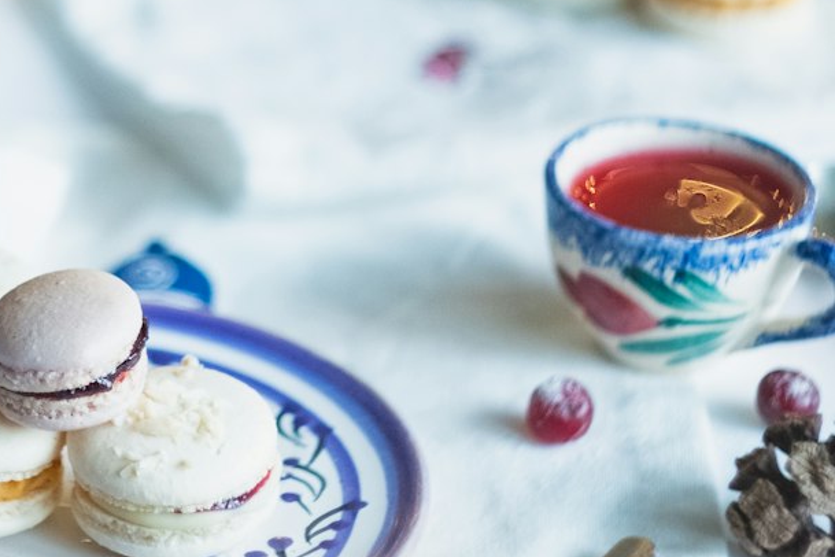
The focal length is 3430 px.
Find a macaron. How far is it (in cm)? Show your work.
Location: (177, 468)
Endpoints: (80, 526), (272, 410)
Span in the image = √((272 - 80)² + (526 - 410)²) = 224 px
Physical span ≈ 4.4 cm
Distance = focal length × physical span / span in the image = 3430 × 4.4 / 224 = 67.4 cm
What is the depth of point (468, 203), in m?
0.80
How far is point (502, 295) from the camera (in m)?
0.77
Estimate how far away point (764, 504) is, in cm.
69.1
